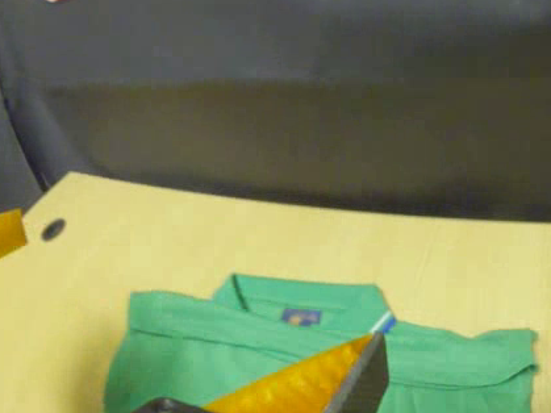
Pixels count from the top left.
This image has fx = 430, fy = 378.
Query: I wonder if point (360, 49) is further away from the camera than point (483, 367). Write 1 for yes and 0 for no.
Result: 1
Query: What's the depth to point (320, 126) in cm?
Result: 39.4 cm
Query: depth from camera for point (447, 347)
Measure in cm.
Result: 29.2 cm
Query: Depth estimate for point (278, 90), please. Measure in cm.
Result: 38.6 cm
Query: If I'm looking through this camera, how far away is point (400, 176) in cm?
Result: 39.7 cm
